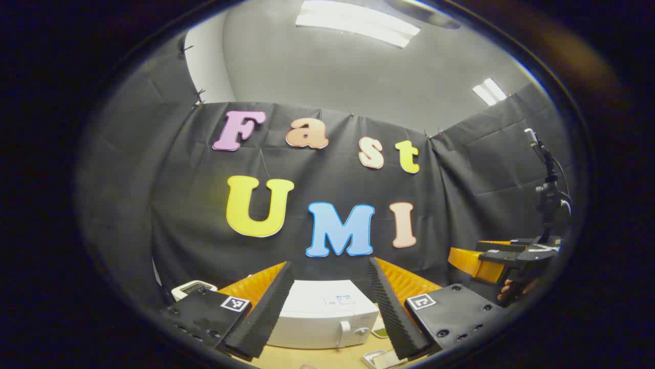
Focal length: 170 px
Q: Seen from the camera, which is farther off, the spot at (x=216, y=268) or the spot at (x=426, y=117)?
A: the spot at (x=426, y=117)
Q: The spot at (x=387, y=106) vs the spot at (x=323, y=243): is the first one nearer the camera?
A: no
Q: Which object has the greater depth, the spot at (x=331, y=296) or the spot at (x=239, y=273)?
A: the spot at (x=239, y=273)
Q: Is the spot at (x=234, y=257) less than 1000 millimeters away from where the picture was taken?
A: yes
